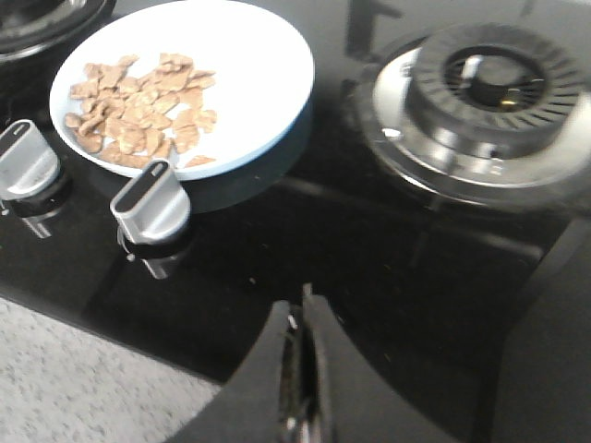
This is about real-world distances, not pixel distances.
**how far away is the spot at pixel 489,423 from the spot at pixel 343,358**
16.8cm

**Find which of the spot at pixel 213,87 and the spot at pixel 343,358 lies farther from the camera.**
The spot at pixel 213,87

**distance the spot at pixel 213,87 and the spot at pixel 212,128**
4.7cm

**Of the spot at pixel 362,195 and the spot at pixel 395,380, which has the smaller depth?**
The spot at pixel 395,380

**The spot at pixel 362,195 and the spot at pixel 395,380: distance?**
11.5cm

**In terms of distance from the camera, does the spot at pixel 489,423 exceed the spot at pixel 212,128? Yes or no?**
No

